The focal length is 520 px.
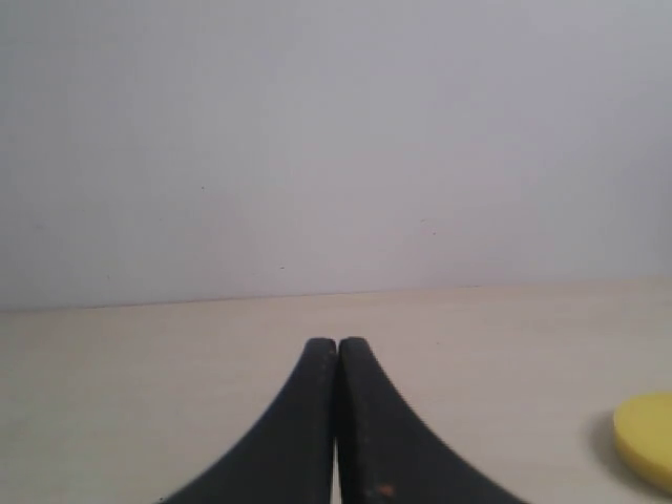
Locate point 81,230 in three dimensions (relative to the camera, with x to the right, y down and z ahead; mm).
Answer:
(-353, -3, 727)

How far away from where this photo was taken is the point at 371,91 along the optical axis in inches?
25.48

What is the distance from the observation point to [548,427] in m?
0.454

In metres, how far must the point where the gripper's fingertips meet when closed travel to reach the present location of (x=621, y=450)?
0.378

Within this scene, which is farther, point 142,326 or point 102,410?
point 142,326

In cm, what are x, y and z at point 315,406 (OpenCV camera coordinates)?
(-0.3, 2.9, 8.6)

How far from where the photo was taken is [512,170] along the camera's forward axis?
2.232 feet

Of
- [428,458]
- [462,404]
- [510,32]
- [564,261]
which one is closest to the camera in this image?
[428,458]

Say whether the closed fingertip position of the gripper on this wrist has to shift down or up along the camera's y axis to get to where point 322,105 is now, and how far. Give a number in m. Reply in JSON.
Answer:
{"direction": "up", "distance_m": 0.192}

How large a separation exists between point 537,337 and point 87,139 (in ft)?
2.007

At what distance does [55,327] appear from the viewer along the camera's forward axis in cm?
71.3

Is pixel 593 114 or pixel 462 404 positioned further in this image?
pixel 593 114

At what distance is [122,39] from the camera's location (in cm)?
63.4

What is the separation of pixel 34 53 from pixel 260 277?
0.402 meters

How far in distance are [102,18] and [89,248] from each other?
1.008ft

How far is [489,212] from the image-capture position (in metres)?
0.702

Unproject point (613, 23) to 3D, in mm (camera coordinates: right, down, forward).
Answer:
(328, -246, 614)

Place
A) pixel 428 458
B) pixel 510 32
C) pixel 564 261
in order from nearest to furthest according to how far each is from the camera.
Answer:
pixel 428 458
pixel 510 32
pixel 564 261

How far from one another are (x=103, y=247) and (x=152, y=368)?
0.746 feet

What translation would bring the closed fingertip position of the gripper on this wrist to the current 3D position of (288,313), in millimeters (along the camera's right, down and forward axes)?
(-62, 78, 579)

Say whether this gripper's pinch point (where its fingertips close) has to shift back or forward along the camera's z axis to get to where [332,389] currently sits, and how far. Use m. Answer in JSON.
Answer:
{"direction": "back", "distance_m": 0.025}

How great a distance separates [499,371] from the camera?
540mm

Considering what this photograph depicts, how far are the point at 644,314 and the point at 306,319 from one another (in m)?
0.415

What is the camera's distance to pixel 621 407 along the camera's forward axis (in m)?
0.427

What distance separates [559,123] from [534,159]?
0.051m

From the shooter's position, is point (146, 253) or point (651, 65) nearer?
point (651, 65)

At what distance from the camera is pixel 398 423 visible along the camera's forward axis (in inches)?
3.19
